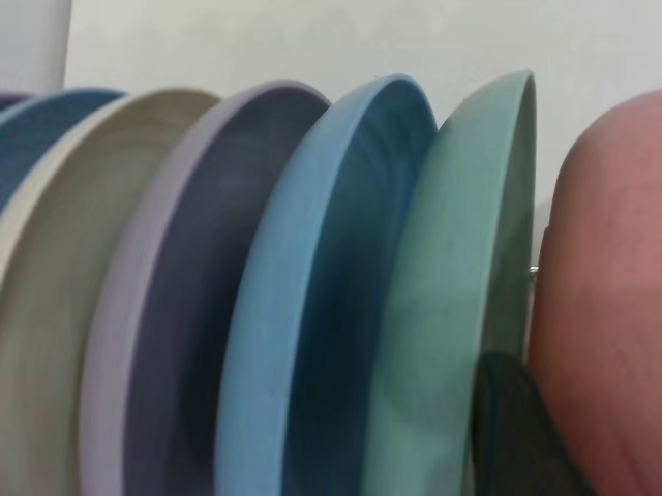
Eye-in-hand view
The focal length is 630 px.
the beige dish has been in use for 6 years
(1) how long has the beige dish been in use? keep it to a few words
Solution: 6 years
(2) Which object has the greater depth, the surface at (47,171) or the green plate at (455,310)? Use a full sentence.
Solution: Looking at the surface at (47,171) and the green plate at (455,310), the one further back is the surface at (47,171).
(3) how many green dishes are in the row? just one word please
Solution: one
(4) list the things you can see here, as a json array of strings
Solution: ["dark blue dish", "beige dish", "purple dish", "blue dish", "green dish", "pink rounded item", "black gripper finger"]
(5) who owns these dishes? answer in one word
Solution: unknown
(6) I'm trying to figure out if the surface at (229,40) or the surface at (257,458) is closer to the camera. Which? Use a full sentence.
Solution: In this photo, of the surface at (229,40) and the surface at (257,458), the one closer to the camera is the surface at (257,458).
